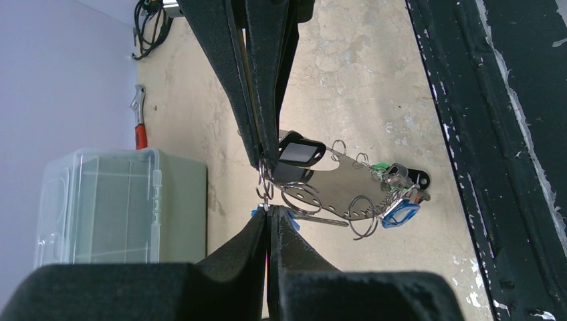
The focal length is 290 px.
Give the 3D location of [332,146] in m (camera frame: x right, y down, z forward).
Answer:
(0.060, -0.022, 0.384)

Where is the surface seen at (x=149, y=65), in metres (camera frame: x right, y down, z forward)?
(-0.370, -0.259, 0.762)

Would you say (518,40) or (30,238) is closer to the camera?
(518,40)

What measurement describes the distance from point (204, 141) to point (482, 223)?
467 mm

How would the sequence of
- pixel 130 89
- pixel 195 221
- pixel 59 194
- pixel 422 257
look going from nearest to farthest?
1. pixel 422 257
2. pixel 59 194
3. pixel 195 221
4. pixel 130 89

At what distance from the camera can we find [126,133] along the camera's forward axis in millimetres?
781

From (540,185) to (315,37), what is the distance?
1.056 ft

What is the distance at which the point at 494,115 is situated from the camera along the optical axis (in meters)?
0.27

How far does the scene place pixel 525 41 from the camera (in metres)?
0.26

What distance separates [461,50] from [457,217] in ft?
0.56

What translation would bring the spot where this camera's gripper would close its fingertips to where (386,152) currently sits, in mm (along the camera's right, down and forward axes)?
(124, -37, 189)

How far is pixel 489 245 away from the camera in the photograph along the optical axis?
26.6 cm

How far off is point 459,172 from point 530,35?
0.450 ft

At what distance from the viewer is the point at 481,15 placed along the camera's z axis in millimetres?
285

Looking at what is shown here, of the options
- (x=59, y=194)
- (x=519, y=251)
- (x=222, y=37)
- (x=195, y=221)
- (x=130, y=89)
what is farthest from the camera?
(x=130, y=89)

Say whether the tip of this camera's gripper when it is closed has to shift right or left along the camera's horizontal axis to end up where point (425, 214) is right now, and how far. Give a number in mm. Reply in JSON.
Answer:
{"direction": "right", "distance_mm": 155}

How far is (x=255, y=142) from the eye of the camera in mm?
134

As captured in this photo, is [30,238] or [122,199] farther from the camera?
[30,238]

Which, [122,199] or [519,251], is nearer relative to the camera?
[519,251]

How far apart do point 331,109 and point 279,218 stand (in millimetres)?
284

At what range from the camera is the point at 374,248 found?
335mm

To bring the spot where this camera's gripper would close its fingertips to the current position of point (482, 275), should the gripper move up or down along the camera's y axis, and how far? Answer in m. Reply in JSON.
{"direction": "down", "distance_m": 0.082}

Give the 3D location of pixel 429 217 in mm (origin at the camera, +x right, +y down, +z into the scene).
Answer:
(150, 58, 302)

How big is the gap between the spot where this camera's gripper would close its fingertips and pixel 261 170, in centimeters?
2.1

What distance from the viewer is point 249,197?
1.554ft

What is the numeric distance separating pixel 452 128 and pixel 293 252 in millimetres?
272

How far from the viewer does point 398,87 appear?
0.34 meters
